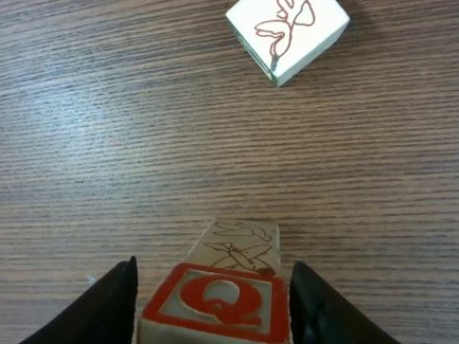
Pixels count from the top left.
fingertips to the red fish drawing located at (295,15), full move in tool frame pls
Roughly 2.7 cm right, 6.5 cm up and 5.2 cm forward.
